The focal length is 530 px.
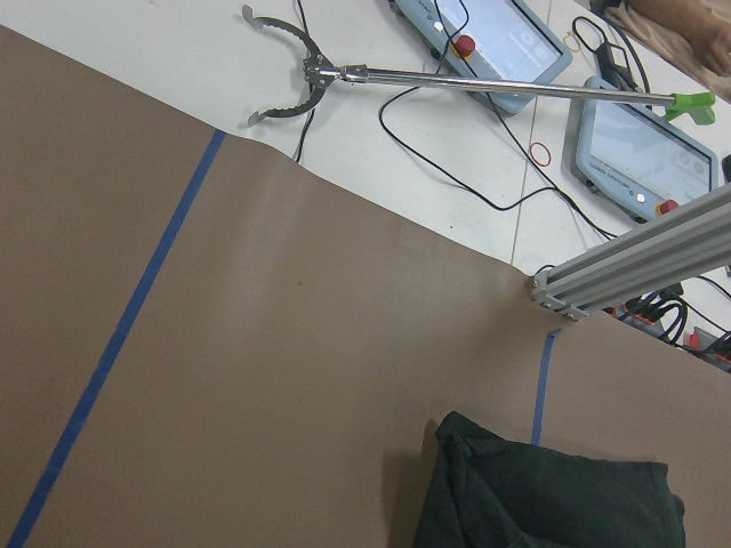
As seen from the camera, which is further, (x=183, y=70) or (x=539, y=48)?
(x=539, y=48)

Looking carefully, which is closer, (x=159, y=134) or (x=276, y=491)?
(x=276, y=491)

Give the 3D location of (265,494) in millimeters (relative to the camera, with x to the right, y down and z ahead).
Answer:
(-79, 172, 418)

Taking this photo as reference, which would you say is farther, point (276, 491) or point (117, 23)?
point (117, 23)

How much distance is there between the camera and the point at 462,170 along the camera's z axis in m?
0.759

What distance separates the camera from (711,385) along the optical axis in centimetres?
65.9

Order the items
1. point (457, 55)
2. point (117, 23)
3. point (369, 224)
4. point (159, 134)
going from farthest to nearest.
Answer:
1. point (457, 55)
2. point (117, 23)
3. point (369, 224)
4. point (159, 134)

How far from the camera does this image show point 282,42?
706 millimetres

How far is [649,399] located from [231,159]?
1.738 feet

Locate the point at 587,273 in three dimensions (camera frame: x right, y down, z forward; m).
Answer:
(0.214, -0.004, 0.513)

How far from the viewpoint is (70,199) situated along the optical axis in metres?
0.432

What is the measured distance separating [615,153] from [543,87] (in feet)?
0.591

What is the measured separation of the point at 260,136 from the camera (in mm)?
644

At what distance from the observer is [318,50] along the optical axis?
69.5cm

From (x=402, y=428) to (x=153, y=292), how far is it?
0.246m

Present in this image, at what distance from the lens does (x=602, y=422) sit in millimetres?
573

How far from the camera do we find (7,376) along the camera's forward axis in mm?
377

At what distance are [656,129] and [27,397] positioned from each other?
0.994m

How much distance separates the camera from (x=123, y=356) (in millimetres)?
411

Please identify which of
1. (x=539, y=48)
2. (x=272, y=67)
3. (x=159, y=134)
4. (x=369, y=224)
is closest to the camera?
(x=159, y=134)

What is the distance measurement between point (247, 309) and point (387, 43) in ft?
1.673

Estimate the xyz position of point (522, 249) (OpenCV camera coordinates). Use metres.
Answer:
(0.222, -0.039, 0.755)

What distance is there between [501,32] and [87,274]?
727 mm
